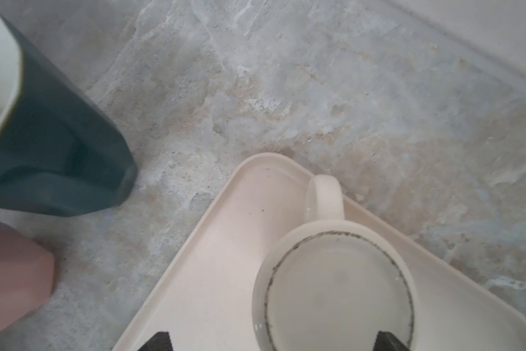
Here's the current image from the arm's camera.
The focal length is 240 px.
<question>Imagine a barrier running down the right edge of the frame. Which would be nearer to it sideways, the green mug at [38, 154] or the handle at [323, 195]?
1: the handle 2: the green mug</question>
<answer>1</answer>
<question>Would a gripper entering from the left border of the photo reach the green mug at [38, 154] sooner than one entering from the right border?
1: no 2: yes</question>
<answer>2</answer>
